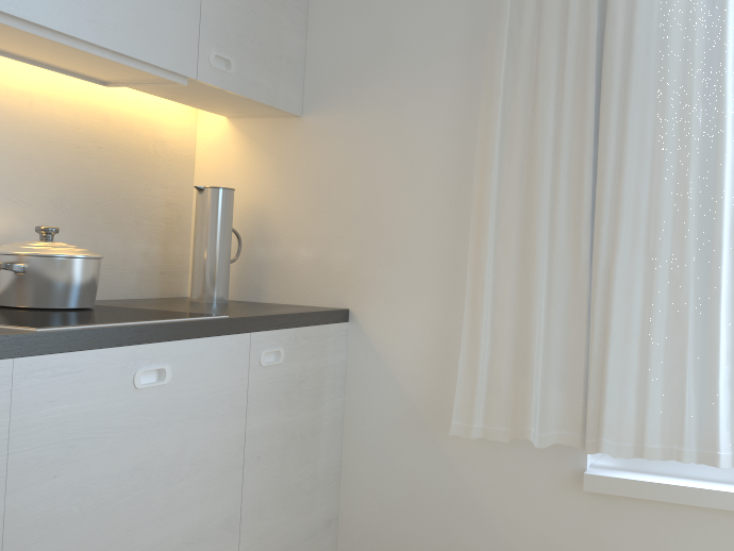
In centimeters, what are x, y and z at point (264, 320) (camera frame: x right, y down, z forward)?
(-26, 12, 245)

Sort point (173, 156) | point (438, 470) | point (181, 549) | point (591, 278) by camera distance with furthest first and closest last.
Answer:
point (173, 156) → point (438, 470) → point (591, 278) → point (181, 549)

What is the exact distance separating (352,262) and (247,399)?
0.69m

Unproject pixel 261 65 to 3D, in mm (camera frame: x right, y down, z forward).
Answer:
(-309, -614, 2753)

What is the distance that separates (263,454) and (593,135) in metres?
1.24

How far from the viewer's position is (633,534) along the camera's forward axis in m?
2.60

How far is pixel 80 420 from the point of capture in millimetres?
1821

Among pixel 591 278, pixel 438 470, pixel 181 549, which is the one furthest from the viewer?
pixel 438 470

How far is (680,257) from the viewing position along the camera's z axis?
2.45m

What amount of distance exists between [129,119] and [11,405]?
1368mm

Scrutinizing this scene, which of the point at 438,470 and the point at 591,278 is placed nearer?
the point at 591,278

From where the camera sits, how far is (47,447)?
1744mm

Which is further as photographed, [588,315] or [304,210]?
[304,210]

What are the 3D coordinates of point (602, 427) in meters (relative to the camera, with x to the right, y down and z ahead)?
(0.63, 0.40, 2.48)

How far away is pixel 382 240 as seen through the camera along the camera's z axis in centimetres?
290

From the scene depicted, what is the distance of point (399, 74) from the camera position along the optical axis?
2.88 meters

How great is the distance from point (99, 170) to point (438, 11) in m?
1.11

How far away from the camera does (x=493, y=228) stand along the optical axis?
106 inches

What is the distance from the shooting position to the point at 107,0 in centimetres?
212

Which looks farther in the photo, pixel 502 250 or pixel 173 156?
pixel 173 156

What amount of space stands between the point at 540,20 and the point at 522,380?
1018 mm

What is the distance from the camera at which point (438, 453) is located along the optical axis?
283 centimetres

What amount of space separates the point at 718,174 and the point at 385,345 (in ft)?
3.59
